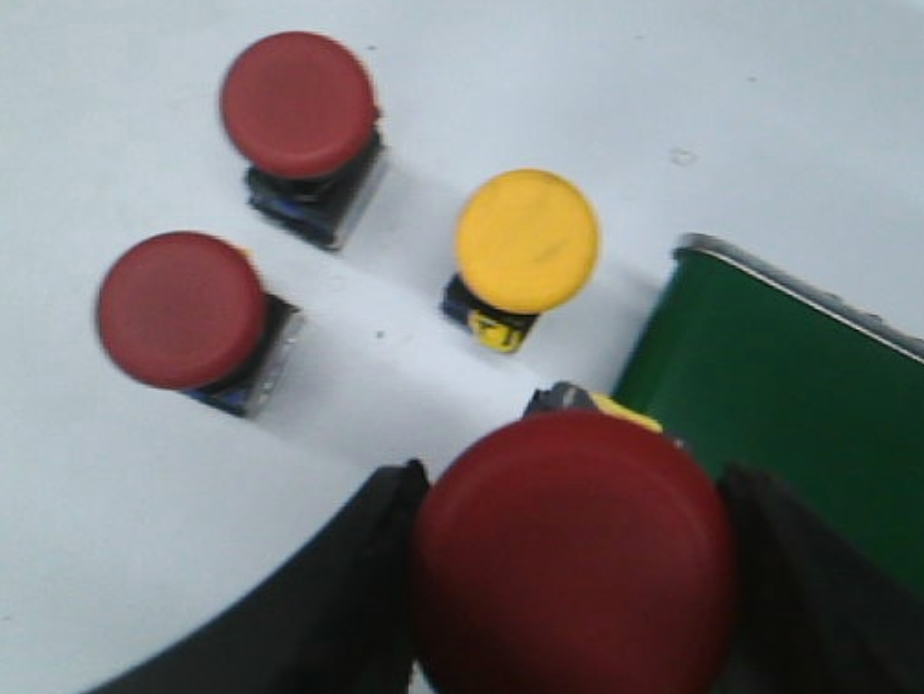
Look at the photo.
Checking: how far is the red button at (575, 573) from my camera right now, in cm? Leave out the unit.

10.4

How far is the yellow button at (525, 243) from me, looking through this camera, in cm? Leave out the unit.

23.2

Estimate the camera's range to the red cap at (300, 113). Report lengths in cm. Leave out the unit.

22.8

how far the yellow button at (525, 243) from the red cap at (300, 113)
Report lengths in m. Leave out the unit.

0.065

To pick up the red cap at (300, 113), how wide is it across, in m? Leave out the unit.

0.037

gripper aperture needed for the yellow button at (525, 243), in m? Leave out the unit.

0.036

